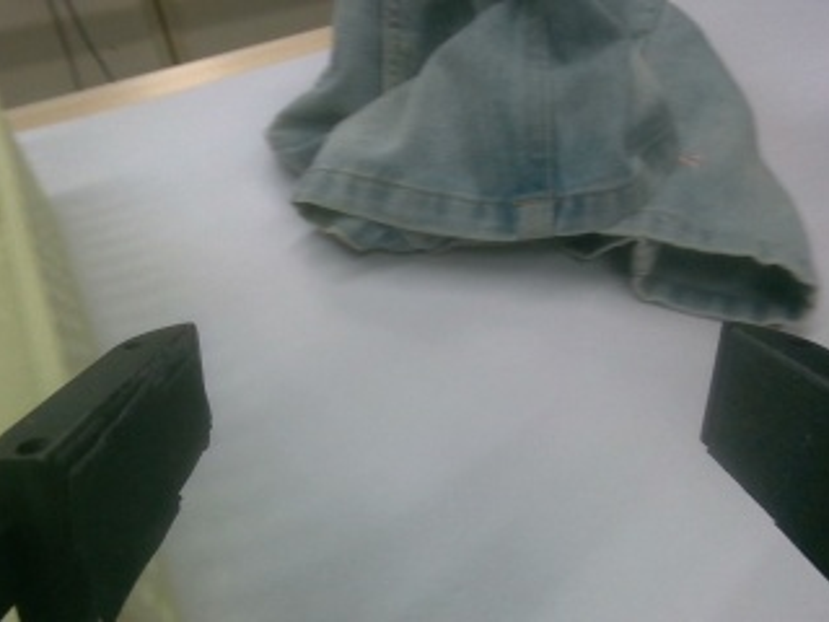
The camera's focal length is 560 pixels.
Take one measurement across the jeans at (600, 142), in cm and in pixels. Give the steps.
Real size ≈ 22.7 cm
Edge pixels: (314, 87), (772, 175)
Size in the image = √((772 − 314)² + (175 − 87)²) = 466 px
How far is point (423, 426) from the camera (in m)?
0.20
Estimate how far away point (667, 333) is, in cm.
22.7
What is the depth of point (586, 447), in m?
0.19
